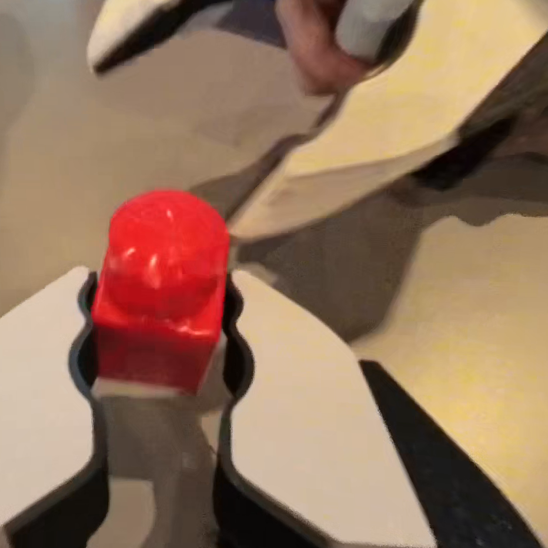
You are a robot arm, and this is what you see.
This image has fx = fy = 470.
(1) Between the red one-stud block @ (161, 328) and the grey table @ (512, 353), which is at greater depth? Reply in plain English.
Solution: My answer is the grey table.
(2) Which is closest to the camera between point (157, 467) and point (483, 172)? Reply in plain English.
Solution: Closer: point (157, 467)
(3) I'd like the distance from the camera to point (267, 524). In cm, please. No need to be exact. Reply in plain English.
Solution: Its depth is about 7 centimetres.
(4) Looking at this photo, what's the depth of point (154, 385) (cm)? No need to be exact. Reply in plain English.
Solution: 12 centimetres or so.
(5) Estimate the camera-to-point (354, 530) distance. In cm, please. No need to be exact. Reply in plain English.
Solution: Roughly 7 centimetres from the viewpoint.
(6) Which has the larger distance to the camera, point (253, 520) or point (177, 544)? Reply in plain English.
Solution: Point (177, 544) is farther.
